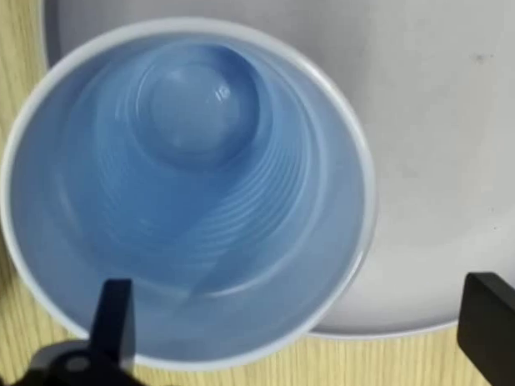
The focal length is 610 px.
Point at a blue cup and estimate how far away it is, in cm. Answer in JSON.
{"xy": [187, 170], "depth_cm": 25.8}
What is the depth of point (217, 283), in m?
0.193
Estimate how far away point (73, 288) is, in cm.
17.3
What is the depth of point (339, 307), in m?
0.283
